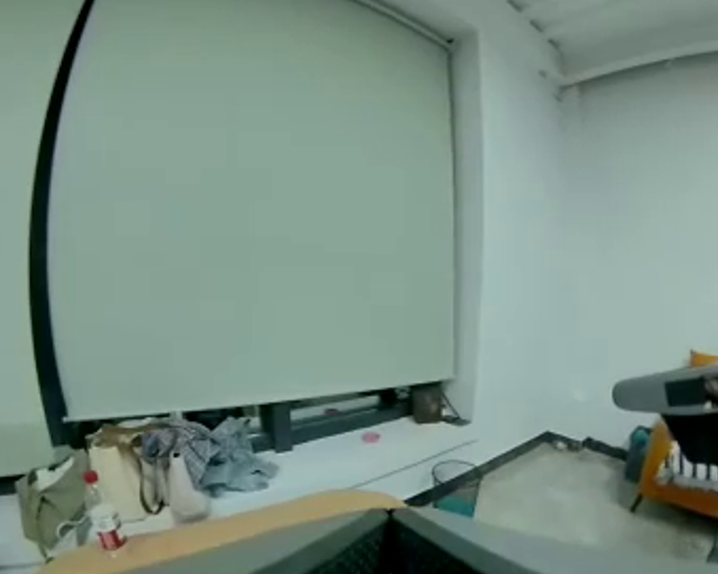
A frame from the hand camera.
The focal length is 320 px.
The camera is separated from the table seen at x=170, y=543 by 0.559 meters.
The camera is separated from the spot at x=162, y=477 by 0.765 meters.
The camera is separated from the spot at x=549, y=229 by 1.814 meters.
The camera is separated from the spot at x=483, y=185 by 1.492 meters.
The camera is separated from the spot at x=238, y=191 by 1.115 meters.
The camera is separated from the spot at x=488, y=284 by 1.490 meters.
